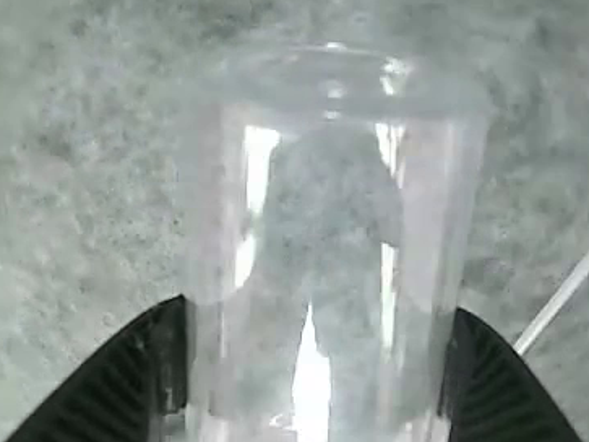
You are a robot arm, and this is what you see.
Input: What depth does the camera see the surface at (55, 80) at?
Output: 157 millimetres
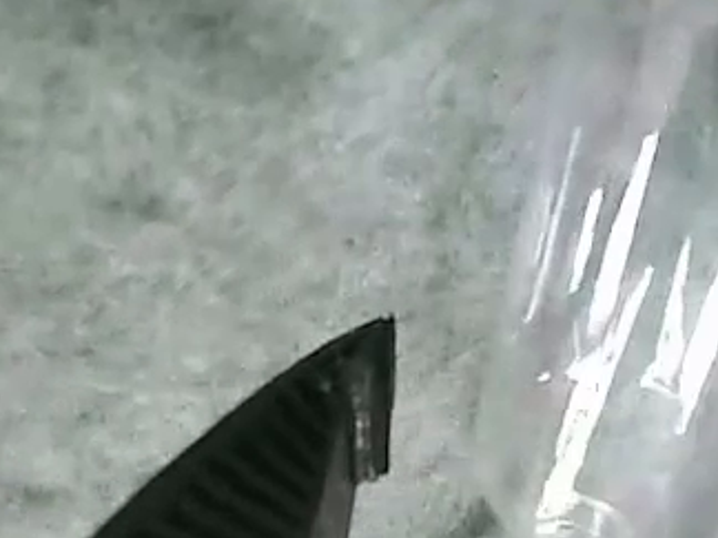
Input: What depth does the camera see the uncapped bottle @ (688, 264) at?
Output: 166 millimetres
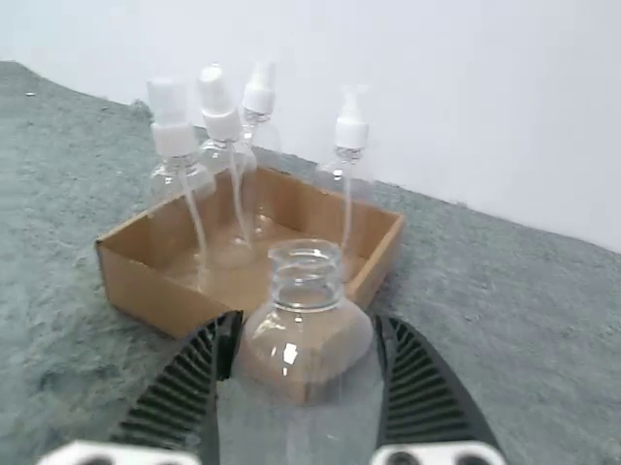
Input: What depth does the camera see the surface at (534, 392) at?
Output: 274 millimetres
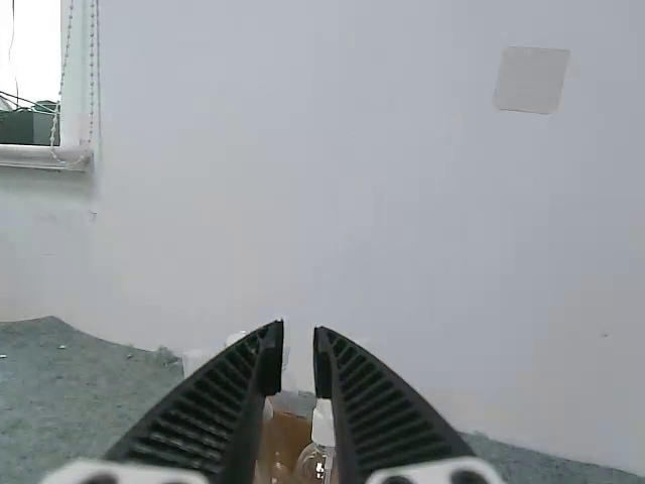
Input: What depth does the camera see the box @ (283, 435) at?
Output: 397 millimetres
